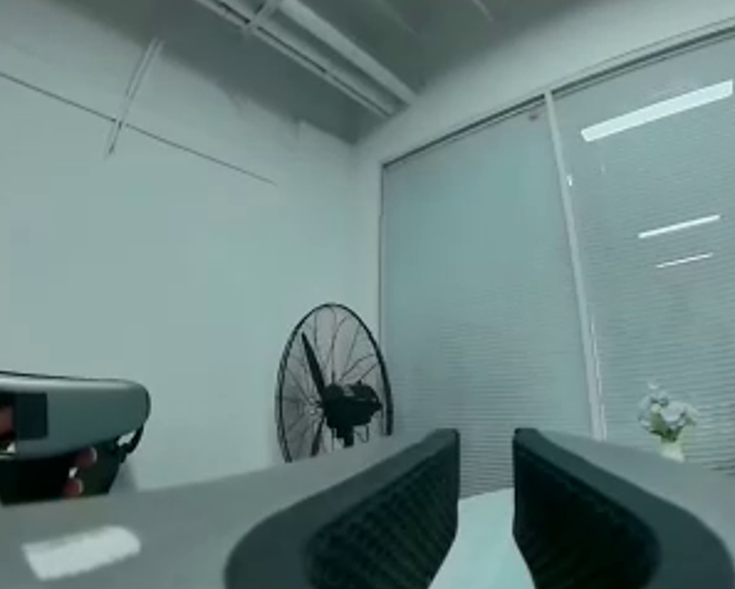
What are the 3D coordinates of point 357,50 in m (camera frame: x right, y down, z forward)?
(-0.118, -1.302, 1.814)

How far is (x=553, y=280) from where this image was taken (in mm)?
1354

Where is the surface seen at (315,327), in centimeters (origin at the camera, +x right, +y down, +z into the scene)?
(-23.1, 14.8, 171.9)

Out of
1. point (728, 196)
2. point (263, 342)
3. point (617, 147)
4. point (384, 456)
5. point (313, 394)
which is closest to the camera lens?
point (384, 456)

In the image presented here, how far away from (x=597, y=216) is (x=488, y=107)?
2.856 feet

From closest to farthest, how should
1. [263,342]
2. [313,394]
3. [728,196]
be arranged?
[728,196], [313,394], [263,342]

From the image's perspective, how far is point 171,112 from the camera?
5.768 ft

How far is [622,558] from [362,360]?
1695mm

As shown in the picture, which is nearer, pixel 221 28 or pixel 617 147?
pixel 617 147

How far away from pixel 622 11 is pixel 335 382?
7.222 ft

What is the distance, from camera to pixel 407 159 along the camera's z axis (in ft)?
6.901

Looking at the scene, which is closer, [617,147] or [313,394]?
[617,147]

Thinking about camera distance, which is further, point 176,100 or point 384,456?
point 176,100

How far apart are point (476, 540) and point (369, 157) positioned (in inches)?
84.56

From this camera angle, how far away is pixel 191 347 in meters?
1.678

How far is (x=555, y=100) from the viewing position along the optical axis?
4.652 ft

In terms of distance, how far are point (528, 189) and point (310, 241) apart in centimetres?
122.9

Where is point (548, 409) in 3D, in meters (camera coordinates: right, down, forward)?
(0.668, 0.465, 1.308)

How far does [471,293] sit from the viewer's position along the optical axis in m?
1.646

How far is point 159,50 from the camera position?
166.6 centimetres

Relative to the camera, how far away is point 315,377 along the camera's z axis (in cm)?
153.3

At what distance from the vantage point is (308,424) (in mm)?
1674

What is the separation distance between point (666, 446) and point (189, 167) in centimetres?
215.5
